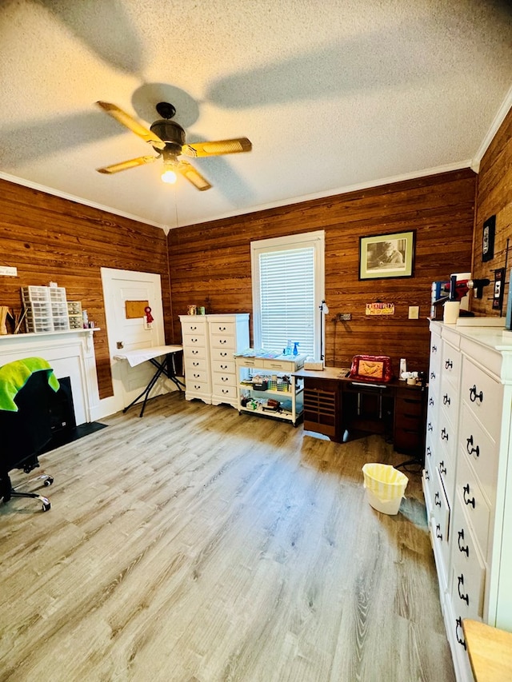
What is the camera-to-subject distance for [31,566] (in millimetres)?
1561

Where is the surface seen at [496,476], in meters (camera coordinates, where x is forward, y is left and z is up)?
(0.74, -0.66, -0.37)

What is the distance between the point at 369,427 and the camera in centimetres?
299

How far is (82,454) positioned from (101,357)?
1.36 meters

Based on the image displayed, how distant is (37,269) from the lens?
300 centimetres

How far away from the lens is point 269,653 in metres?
1.15

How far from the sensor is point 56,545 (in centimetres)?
170

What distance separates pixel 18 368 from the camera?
6.21 feet

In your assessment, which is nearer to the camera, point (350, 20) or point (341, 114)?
point (350, 20)

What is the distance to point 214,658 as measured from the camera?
3.73ft

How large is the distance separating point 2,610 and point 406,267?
391 cm

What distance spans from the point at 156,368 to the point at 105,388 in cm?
88

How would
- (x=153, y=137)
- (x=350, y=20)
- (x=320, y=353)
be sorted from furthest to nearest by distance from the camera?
(x=320, y=353) > (x=153, y=137) > (x=350, y=20)

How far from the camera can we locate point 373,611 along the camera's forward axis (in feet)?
4.25

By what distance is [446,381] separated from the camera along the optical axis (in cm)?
143

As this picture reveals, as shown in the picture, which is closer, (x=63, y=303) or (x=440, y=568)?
(x=440, y=568)

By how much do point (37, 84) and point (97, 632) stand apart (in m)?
2.90

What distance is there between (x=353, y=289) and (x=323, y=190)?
1.22 meters

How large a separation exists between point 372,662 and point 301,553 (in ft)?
1.77

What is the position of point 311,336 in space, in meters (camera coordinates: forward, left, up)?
(3.56, -0.74, 0.06)

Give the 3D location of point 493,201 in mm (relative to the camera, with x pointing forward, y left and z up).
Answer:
(2096, -1844, 1082)

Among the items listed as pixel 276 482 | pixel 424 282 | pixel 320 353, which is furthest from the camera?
pixel 320 353
